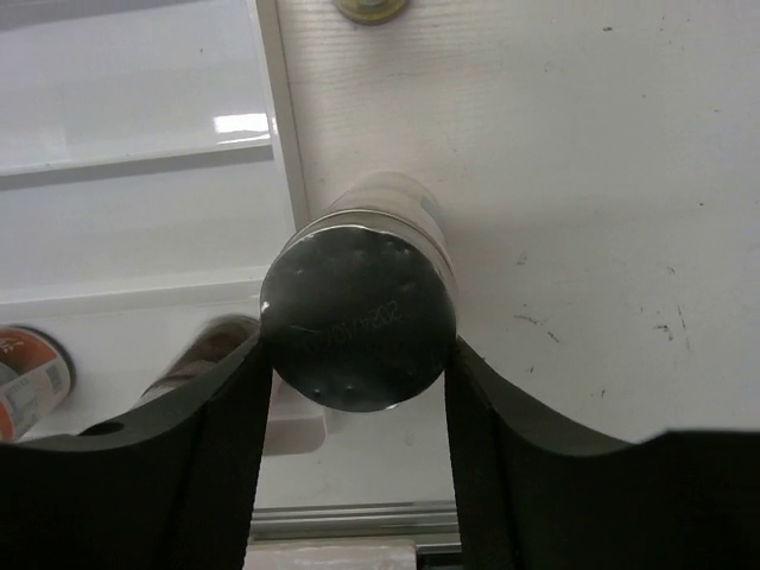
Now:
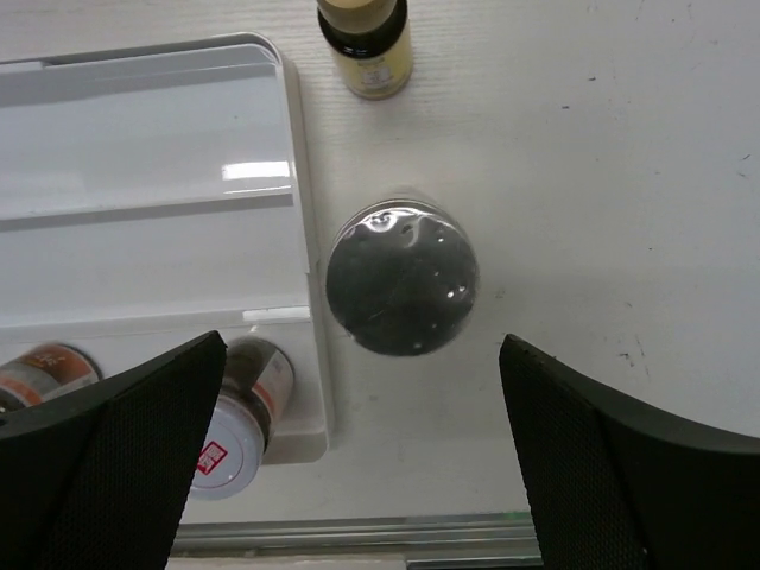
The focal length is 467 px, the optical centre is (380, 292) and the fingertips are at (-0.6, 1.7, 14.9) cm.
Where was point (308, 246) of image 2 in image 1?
[294, 210]
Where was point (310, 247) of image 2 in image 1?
[297, 211]
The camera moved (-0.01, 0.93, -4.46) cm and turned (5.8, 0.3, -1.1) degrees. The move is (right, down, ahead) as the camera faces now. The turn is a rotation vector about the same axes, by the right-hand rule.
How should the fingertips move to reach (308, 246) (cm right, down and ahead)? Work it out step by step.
In image 1: (294, 210)
Lens distortion: small
Corrected for the turn = (294, 210) rotated by (-5.8, -0.3, 1.1) degrees = (294, 256)
Parallax in x = 294 - 308 = -14 px
Pixels from centre = 294 - 380 = -86 px
Depth = (focal length · move right - pixels from centre · move ahead) / parallax = (467 · (-0.01) - (-86) · (-4.46)) / (-14) = (-4.67 - 383.56) / (-14) = -388.23 / (-14) = 27.7 cm
Right of the camera = (x - centre x) · depth / focal length = (308 - 380) · 27.7 / 467 = -4.3 cm
Down from the camera = (y - centre y) · depth / focal length = (246 - 292) · 27.7 / 467 = -2.7 cm
Offset = (right, down, depth) - fingertips = (-4.3, -2.7, 27.7) - (-0.6, 1.7, 14.9) = (-3.7, -4.4, 12.8) cm
Would closing now pinch that exact spot? no
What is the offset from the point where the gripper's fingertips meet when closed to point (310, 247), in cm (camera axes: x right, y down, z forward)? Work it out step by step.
In image 1: (297, 211)
Lens distortion: small
Corrected for the turn = (297, 211) rotated by (-5.8, -0.3, 1.1) degrees = (297, 257)
Parallax in x = 297 - 310 = -13 px
Pixels from centre = 297 - 380 = -83 px
Depth = (focal length · move right - pixels from centre · move ahead) / parallax = (467 · (-0.01) - (-83) · (-4.46)) / (-13) = (-4.67 - 370.18) / (-13) = -374.85 / (-13) = 28.8 cm
Right of the camera = (x - centre x) · depth / focal length = (310 - 380) · 28.8 / 467 = -4.3 cm
Down from the camera = (y - centre y) · depth / focal length = (247 - 292) · 28.8 / 467 = -2.8 cm
Offset = (right, down, depth) - fingertips = (-4.3, -2.8, 28.8) - (-0.6, 1.7, 14.9) = (-3.7, -4.5, 13.9) cm
Would closing now pinch that exact spot? no
